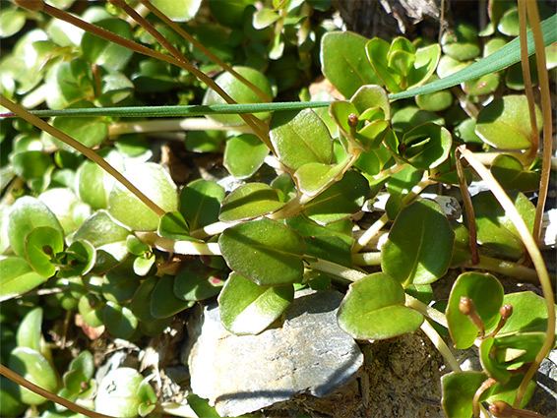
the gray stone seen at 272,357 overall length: 18 mm
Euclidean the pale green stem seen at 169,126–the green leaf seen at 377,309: 42 mm
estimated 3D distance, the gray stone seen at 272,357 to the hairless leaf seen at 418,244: 21 mm
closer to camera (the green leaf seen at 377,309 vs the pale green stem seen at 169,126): The green leaf
